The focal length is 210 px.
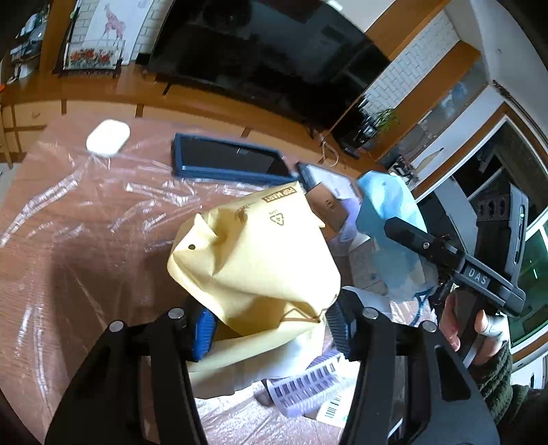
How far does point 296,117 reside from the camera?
1.236m

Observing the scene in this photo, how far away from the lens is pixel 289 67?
904 mm

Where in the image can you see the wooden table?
[68,274]

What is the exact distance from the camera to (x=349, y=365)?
16.4 cm

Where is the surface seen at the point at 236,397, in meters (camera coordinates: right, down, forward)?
(-0.027, 0.133, 0.119)

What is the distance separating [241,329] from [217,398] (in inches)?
3.83

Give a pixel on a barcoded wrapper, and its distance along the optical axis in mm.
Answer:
(304, 386), 137 mm

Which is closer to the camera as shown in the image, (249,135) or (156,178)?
(156,178)

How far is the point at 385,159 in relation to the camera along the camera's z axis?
6.277 ft

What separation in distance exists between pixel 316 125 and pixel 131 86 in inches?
46.11

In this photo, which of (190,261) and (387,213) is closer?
(190,261)

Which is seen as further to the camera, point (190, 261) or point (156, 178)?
point (156, 178)

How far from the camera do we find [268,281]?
0.221 feet

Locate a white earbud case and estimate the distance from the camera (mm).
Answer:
(108, 137), 161 mm

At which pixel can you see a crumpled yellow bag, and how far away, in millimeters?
[260,250], 69 millimeters

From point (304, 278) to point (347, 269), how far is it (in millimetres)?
210

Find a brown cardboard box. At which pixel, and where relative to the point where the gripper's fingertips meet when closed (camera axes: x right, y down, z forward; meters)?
(325, 205), offset (0.061, -0.055, 0.102)

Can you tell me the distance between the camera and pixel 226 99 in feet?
3.328

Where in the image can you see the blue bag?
(390, 196)

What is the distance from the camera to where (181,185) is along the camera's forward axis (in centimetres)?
20.0

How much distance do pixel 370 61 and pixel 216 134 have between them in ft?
4.150

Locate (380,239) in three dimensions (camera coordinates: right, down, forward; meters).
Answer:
(0.100, 0.014, 0.176)

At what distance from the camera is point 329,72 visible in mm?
954
